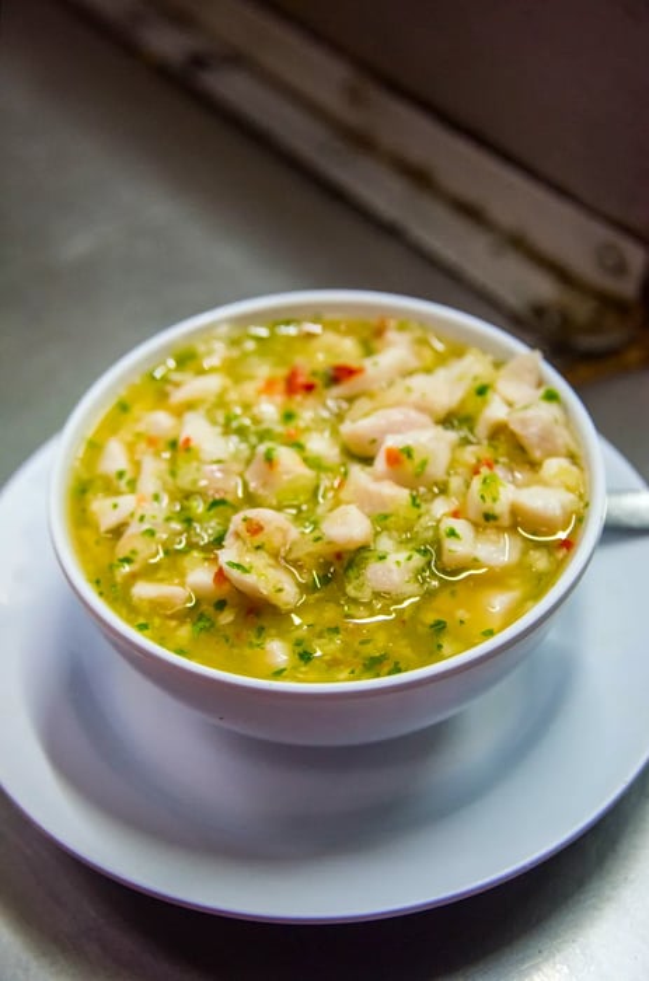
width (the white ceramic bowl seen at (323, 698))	4 inches
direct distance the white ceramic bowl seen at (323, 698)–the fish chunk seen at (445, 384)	4 inches
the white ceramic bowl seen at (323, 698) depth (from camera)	15 inches
